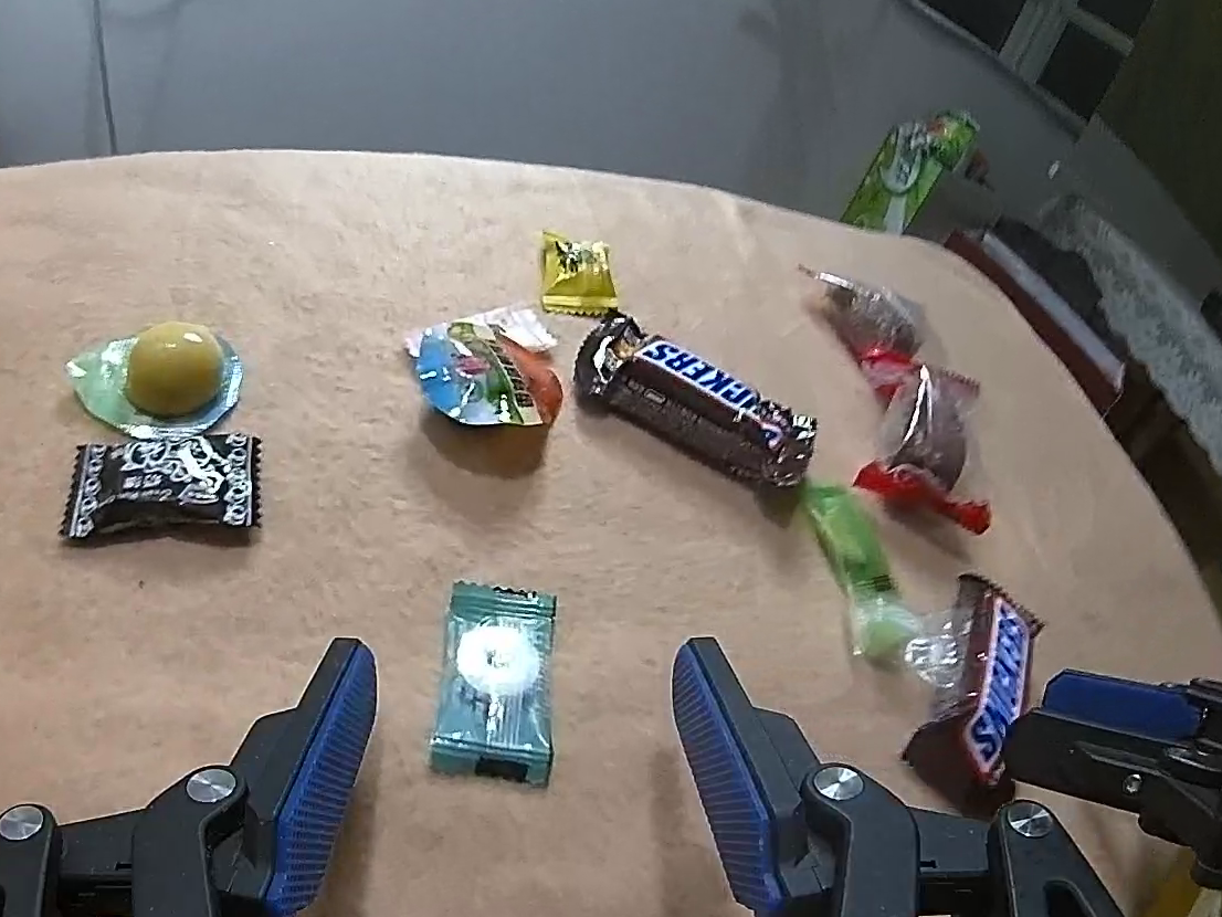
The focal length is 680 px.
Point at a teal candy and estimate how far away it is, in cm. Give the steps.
Pixel: (497, 681)
Opposite edges: (439, 675), (549, 691)
Span in pixels = √((549 − 439)² + (691 − 675)²) = 111 px
Real span ≈ 2.4 cm
Depth = focal length × real span / span in pixels = 680 × 2.4 / 111 = 14.7 cm
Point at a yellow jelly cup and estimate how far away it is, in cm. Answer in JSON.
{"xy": [166, 371], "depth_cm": 15.8}
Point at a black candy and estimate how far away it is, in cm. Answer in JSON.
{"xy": [166, 491], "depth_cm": 14.0}
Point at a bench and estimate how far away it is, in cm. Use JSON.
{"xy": [340, 242], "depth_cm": 23.0}
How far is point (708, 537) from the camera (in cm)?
18.7
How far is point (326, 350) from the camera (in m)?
0.194
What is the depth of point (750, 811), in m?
0.074
